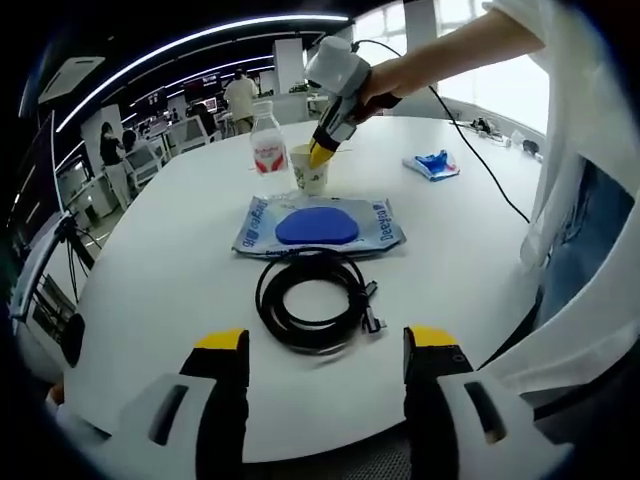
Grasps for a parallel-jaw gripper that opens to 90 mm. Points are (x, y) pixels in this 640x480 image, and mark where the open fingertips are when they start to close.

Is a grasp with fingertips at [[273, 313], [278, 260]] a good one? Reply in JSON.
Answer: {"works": false, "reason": "slips"}

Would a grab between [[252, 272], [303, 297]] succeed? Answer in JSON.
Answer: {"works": true}

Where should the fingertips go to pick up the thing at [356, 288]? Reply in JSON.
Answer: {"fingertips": [[250, 305], [295, 298]]}

